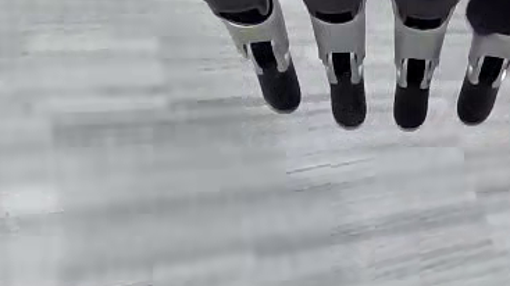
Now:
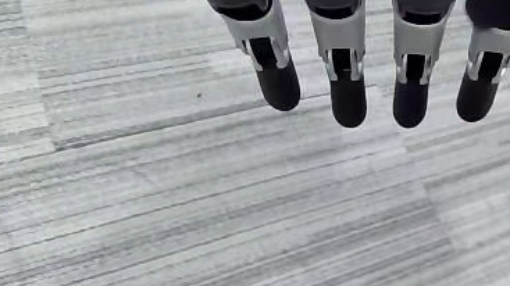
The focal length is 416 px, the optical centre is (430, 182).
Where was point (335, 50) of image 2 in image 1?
on the gripper
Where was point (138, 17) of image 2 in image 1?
hidden
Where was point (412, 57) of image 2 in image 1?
on the gripper
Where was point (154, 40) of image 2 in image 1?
hidden
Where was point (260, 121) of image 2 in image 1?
hidden
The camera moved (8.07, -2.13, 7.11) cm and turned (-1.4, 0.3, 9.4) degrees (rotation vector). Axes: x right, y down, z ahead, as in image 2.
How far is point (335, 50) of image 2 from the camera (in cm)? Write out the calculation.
Same point in image 1: it moves with the camera, so can't triangulate
Estimated depth ~ 14.3 cm
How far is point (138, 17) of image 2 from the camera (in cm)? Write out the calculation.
Same point in image 1: hidden, so can't triangulate
Estimated depth ~ 61.2 cm
